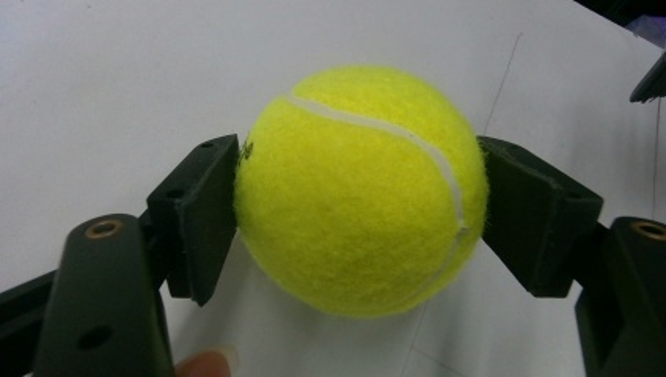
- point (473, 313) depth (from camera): 12.6 centimeters.
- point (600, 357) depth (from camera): 6.4 centimeters.
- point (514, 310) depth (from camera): 13.0 centimeters.
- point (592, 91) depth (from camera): 19.6 centimeters.
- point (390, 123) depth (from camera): 6.3 centimeters.
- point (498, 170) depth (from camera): 9.0 centimeters.
